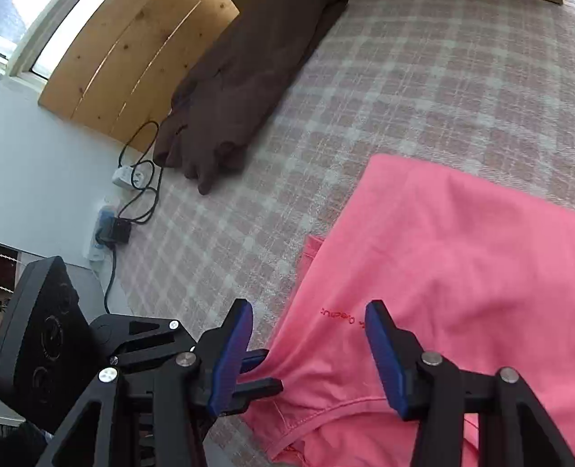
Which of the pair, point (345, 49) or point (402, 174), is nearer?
point (402, 174)

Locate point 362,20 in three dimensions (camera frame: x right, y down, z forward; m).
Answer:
(0.078, -0.234, 0.231)

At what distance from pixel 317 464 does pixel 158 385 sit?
0.13m

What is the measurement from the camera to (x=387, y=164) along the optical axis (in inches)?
6.11

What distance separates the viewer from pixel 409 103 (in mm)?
176

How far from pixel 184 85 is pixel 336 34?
0.23m

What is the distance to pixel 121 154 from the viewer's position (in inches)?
17.95

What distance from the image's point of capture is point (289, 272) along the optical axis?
20.4cm

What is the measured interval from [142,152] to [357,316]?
50.0 cm

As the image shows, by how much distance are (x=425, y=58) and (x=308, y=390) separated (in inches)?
10.28

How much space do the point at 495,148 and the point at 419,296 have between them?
0.11 meters

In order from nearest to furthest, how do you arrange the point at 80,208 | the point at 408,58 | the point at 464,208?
the point at 464,208 < the point at 408,58 < the point at 80,208

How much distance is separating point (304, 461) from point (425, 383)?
5.04 inches

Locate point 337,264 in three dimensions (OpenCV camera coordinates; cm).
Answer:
(2.8, 1.8, 15.7)

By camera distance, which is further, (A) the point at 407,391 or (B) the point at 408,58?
(B) the point at 408,58

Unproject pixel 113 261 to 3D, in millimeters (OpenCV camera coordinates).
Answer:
(-322, 52, 440)

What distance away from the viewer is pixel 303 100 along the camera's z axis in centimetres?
24.5

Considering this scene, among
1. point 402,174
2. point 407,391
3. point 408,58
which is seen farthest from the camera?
point 408,58

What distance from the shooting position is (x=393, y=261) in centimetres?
13.7

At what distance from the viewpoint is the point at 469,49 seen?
15.1 centimetres

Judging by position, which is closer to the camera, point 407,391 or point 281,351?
point 407,391

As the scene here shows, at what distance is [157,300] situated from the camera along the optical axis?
12.34 inches

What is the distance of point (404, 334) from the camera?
0.09 m
